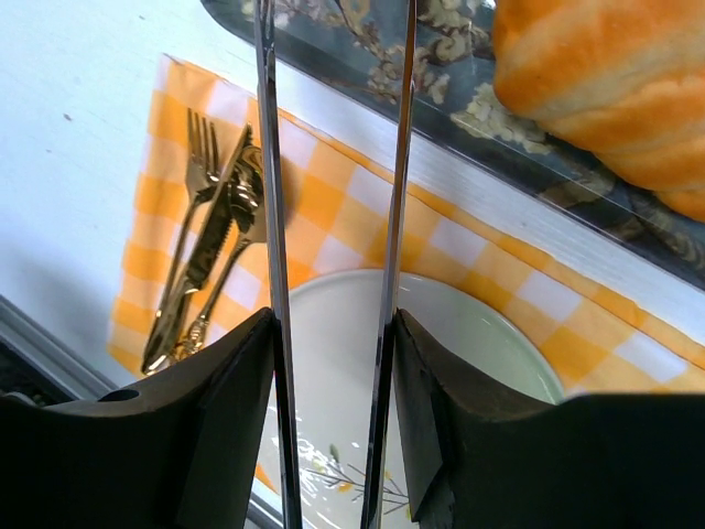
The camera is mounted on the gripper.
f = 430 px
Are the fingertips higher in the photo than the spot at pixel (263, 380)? Yes.
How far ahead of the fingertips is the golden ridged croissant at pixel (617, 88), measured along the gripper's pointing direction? About 3.9 centimetres.
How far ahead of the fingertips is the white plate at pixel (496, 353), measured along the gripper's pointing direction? About 2.6 centimetres.
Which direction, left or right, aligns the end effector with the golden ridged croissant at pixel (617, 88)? Right.
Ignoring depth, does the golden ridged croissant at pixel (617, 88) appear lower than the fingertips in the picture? No.
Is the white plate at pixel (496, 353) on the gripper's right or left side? Right.
